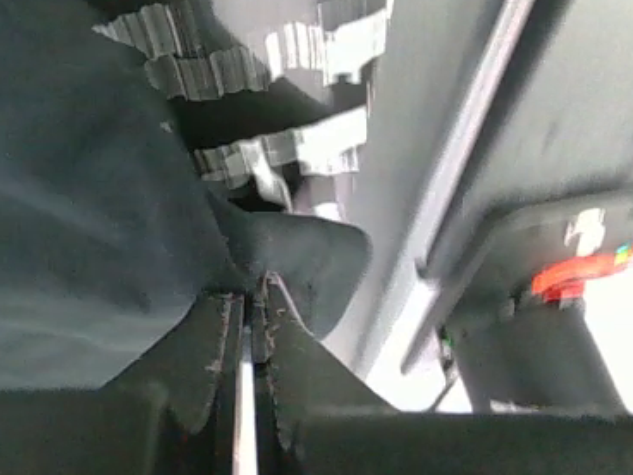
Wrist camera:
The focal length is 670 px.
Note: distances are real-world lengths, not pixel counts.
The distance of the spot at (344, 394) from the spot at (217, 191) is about 5 inches.
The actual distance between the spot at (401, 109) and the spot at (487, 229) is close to 4 inches.
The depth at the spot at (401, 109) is 7 inches.
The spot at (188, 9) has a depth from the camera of 5 inches.
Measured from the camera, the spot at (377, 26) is 6 inches away.
